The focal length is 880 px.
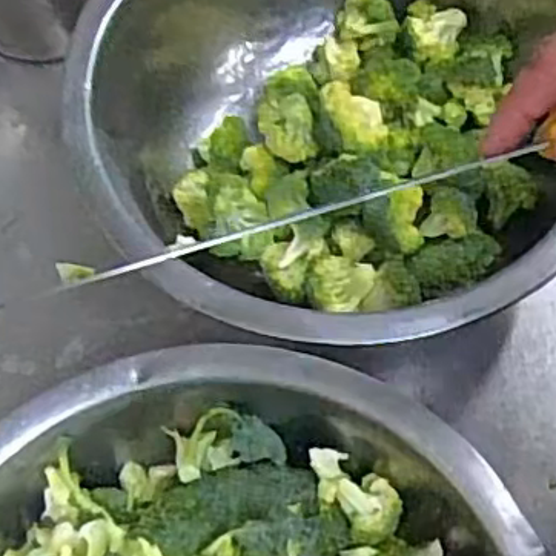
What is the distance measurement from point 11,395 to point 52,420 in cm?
18.1

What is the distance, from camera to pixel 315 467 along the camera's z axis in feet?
1.584

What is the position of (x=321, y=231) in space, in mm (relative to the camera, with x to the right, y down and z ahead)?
(30, -31, 590)

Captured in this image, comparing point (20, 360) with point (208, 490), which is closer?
point (208, 490)

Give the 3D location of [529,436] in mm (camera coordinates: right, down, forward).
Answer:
(164, 104, 561)

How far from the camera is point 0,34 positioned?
0.738 metres

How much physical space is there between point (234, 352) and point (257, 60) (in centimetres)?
29.3

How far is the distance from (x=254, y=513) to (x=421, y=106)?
12.59 inches

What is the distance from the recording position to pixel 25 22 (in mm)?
725

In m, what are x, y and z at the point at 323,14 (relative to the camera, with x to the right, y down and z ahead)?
(0.036, -0.203, 0.687)

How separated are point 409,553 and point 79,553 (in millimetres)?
175

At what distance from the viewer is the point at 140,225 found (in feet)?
1.698

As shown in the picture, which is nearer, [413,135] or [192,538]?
[192,538]

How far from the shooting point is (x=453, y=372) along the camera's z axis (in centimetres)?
59.0

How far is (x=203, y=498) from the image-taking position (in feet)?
1.522

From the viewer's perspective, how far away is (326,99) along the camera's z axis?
1.986 feet

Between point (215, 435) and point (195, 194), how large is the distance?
184 mm

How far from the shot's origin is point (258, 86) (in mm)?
678

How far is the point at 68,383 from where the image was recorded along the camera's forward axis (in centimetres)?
47.4
